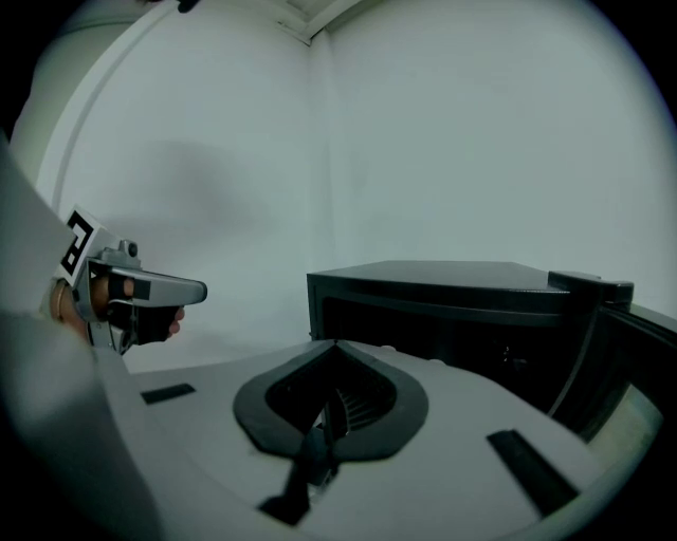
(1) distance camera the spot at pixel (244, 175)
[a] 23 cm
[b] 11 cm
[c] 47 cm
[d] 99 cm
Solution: c
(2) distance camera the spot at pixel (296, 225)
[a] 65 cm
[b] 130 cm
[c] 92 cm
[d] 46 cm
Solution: a
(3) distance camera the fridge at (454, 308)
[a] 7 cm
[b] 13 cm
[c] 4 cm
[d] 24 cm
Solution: b
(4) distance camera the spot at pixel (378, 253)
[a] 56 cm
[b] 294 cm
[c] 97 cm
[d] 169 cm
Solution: a
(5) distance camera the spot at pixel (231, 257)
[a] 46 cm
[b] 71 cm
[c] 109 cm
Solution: a
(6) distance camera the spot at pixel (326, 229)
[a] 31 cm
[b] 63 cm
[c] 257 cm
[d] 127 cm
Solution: b
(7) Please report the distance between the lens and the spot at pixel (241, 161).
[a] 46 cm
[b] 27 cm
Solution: a
